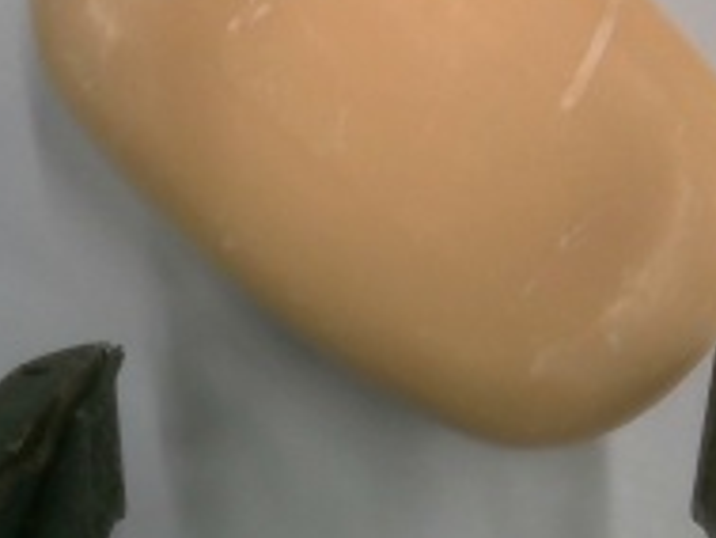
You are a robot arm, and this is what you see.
### Say which is nearer to the lens: pixel [638, 460] or the roll @ [403, 142].
1: pixel [638, 460]
2: the roll @ [403, 142]
2: the roll @ [403, 142]

### ok so pixel [195, 54] and pixel [608, 509], which one is further away from the camera in this shot
1: pixel [608, 509]
2: pixel [195, 54]
1: pixel [608, 509]

### Which one is less deep in the scene, pixel [683, 17] or pixel [528, 73]?
1: pixel [528, 73]
2: pixel [683, 17]
1: pixel [528, 73]

### Find the distance between pixel [20, 43] and the camera.
1: 4.3 inches
2: 8.2 inches
1: 4.3 inches

### What's the distance to pixel [270, 373] from the camera position?
1: 10.0 inches
2: 4.7 inches
2: 4.7 inches

### Distance, pixel [195, 54] to the roll @ [403, 142]?
1.0 inches.

